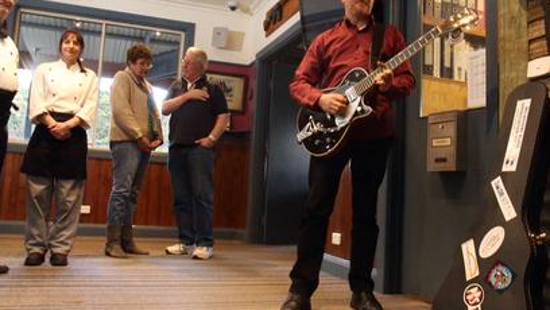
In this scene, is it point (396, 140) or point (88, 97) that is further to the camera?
point (88, 97)

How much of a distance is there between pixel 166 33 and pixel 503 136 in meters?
4.93

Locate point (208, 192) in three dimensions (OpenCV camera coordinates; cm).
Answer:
(-44, 25, 345)

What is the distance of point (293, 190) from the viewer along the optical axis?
16.6 ft

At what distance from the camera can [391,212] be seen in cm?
249

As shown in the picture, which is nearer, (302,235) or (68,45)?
(302,235)

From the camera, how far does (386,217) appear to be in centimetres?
249

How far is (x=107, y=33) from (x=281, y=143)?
7.72ft

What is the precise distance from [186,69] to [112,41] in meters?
2.62

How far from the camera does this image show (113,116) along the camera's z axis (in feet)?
11.0

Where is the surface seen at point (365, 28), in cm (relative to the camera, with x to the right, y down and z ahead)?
(37, -51, 196)

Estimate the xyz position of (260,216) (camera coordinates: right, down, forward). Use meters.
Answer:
(-0.13, 0.62, 5.12)

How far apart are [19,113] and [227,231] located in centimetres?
244

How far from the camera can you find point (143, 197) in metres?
5.36

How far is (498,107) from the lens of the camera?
1810 mm

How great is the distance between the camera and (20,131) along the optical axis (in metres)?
5.44

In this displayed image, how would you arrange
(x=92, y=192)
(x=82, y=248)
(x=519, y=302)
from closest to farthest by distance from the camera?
(x=519, y=302) < (x=82, y=248) < (x=92, y=192)

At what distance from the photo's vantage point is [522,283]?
122cm

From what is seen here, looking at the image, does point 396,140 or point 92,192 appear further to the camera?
point 92,192

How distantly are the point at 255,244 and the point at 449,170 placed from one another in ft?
10.5

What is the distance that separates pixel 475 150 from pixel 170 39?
455 cm

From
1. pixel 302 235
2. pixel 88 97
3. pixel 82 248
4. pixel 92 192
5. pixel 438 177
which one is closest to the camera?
pixel 302 235

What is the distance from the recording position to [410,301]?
2247mm
